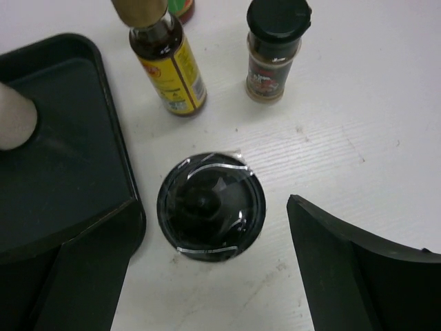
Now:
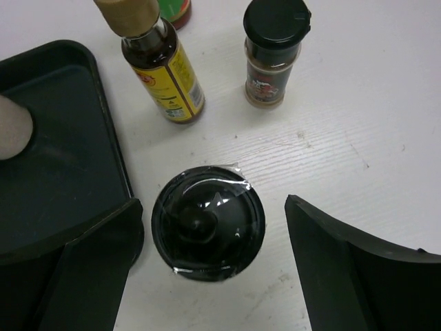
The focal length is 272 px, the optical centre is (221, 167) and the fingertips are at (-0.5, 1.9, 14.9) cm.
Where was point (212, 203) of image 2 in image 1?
[215, 187]
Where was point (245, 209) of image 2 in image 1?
[247, 193]
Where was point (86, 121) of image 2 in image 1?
[90, 113]
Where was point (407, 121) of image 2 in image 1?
[402, 118]
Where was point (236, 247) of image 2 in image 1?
[238, 229]
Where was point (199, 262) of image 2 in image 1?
[202, 243]
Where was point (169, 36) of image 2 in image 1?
[176, 29]
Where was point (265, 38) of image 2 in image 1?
[268, 32]
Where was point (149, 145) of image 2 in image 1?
[152, 137]
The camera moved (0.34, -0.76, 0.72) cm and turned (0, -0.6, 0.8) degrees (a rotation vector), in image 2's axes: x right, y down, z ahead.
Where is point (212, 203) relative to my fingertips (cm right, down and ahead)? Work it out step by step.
In image 1: (215, 187)
Lens distortion: small
With the camera's turn undone = (215, 187) rotated by (0, 0.6, -0.8) degrees = (218, 187)
Parallax in y = 187 - 203 = -16 px
Pixels from centre = 187 - 167 = 20 px
Depth = (focal length · move down - pixels from centre · move ahead) / parallax = (272 · (-0.76) - 20 · 0.72) / (-16) = (-206.72 - 14.4) / (-16) = -221.12 / (-16) = 13.8 cm
Right of the camera = (x - centre x) · depth / focal length = (212 - 221) · 13.8 / 272 = -0.5 cm
Down from the camera = (y - centre y) · depth / focal length = (203 - 167) · 13.8 / 272 = 1.8 cm
From the fingertips = (right, down, depth) - fingertips = (-0.5, 1.8, 13.8) - (-0.5, 1.9, 14.9) = (0.0, -0.1, -1.1) cm
Between the fingers? yes
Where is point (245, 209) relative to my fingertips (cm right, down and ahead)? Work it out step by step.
In image 1: (247, 193)
Lens distortion: small
With the camera's turn undone = (247, 193) rotated by (0, 0.6, -0.8) degrees = (250, 193)
Parallax in y = 193 - 209 = -16 px
Pixels from centre = 193 - 167 = 26 px
Depth = (focal length · move down - pixels from centre · move ahead) / parallax = (272 · (-0.76) - 26 · 0.72) / (-16) = (-206.72 - 18.72) / (-16) = -225.44 / (-16) = 14.1 cm
Right of the camera = (x - centre x) · depth / focal length = (245 - 221) · 14.1 / 272 = 1.2 cm
Down from the camera = (y - centre y) · depth / focal length = (209 - 167) · 14.1 / 272 = 2.2 cm
From the fingertips = (right, down, depth) - fingertips = (1.2, 2.2, 14.1) - (-0.5, 1.9, 14.9) = (1.7, 0.3, -0.8) cm
Between the fingers? yes
